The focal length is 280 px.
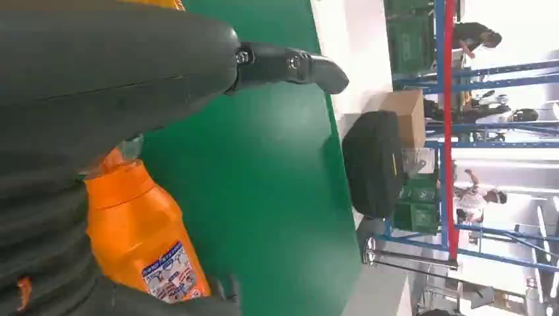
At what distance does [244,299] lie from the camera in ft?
1.335

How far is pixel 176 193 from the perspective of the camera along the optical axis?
31.4 centimetres
